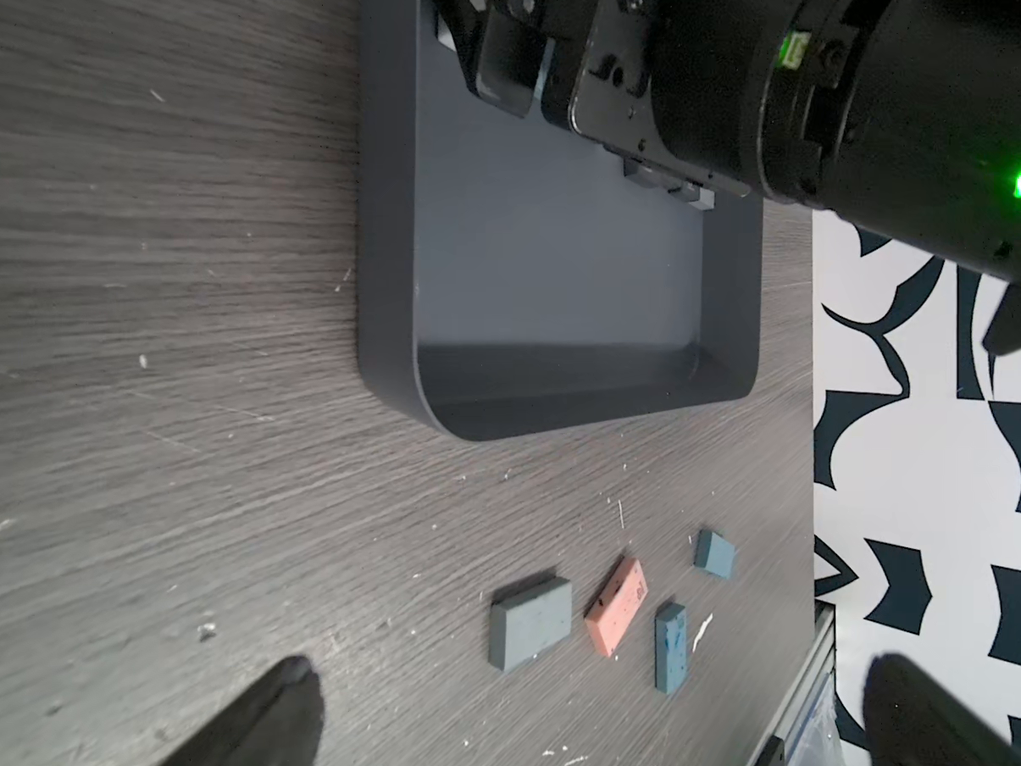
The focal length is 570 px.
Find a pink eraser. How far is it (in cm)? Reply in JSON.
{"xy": [614, 609], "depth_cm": 30.8}
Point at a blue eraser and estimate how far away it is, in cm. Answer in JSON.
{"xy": [671, 652], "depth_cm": 36.4}
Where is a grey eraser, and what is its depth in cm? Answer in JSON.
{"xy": [529, 619], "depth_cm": 25.2}
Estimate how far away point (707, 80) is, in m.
0.139
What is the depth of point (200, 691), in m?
0.157
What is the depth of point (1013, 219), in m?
0.106
